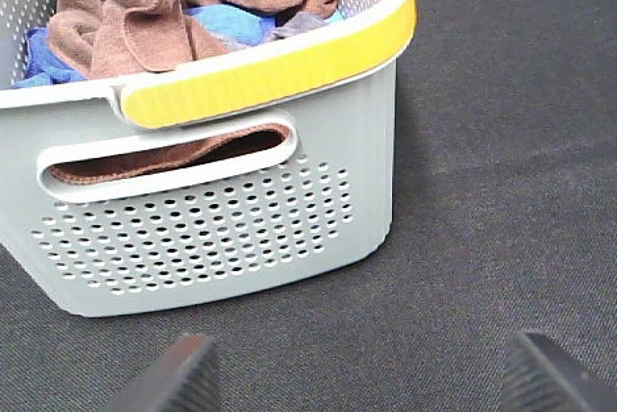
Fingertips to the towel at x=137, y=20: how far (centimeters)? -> 37.3 cm
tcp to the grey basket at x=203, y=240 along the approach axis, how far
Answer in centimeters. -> 23.4 cm
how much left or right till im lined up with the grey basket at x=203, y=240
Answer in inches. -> 3.3 in left
